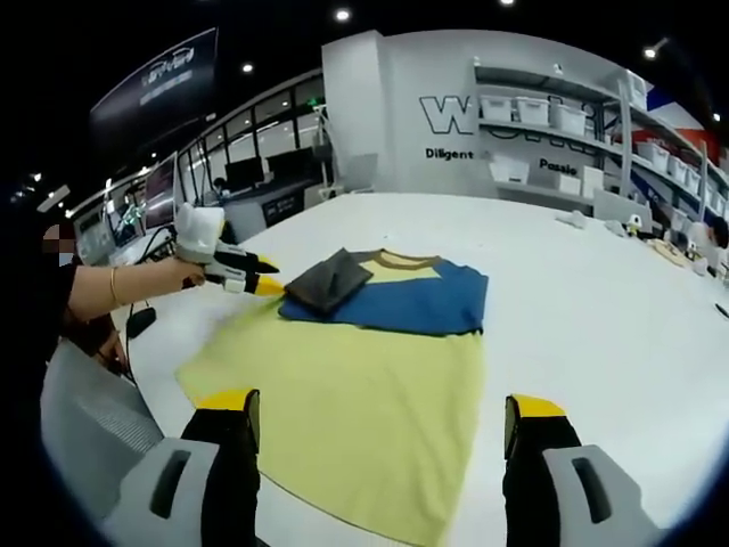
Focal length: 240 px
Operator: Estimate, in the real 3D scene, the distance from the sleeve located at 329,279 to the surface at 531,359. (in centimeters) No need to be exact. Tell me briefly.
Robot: 31 cm or so.
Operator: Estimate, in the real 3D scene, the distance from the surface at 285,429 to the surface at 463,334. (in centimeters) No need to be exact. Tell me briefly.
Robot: 23 cm or so.
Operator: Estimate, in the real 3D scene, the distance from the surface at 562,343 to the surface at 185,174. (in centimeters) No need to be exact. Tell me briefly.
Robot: 724 cm or so.
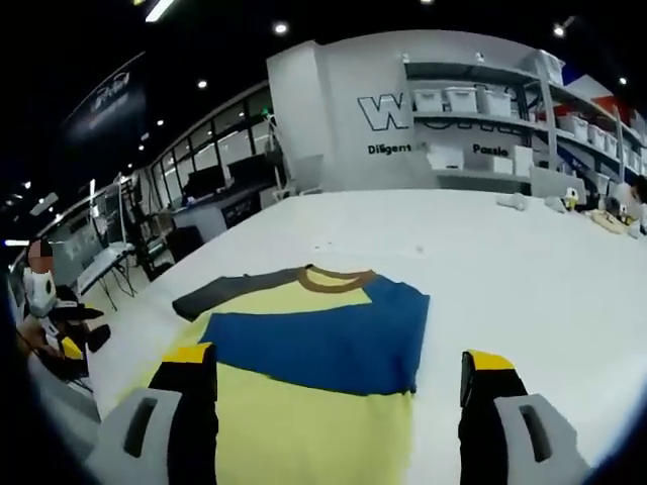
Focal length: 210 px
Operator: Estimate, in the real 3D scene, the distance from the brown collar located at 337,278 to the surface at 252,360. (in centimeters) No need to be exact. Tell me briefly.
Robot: 20 cm or so.
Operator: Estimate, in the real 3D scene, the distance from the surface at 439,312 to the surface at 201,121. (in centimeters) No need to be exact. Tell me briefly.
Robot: 488 cm or so.
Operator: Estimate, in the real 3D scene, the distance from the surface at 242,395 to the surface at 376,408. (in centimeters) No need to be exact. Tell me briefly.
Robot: 15 cm or so.
